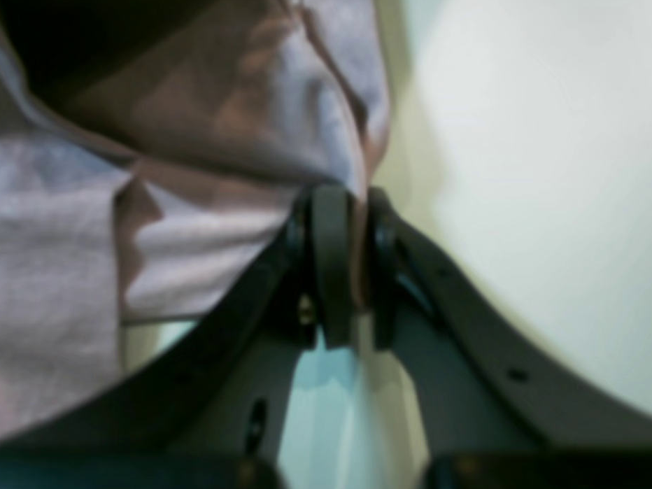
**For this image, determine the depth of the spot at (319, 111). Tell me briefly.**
The spot at (319, 111) sits 11.2 cm from the camera.

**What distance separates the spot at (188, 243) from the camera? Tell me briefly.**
The estimated depth of the spot at (188, 243) from the camera is 12.0 cm.

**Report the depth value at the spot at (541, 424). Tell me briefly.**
The z-distance from the camera to the spot at (541, 424) is 4.7 cm.

